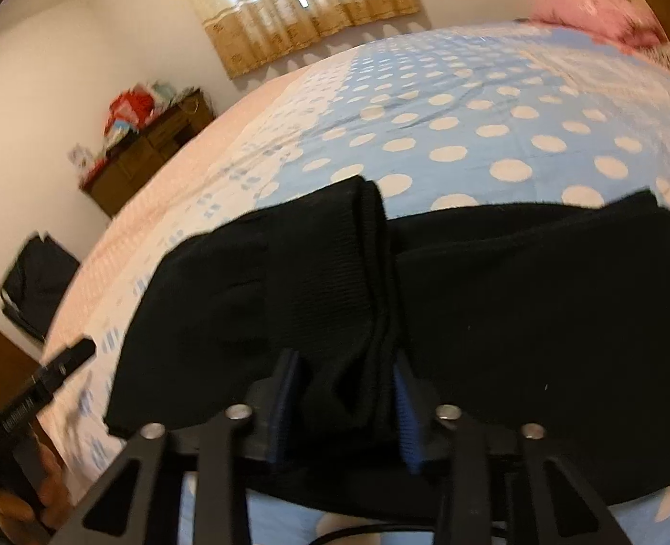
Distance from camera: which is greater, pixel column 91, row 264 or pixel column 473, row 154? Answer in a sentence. Pixel column 91, row 264 is the more distant one.
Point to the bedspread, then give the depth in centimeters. column 479, row 118, 22.5 cm
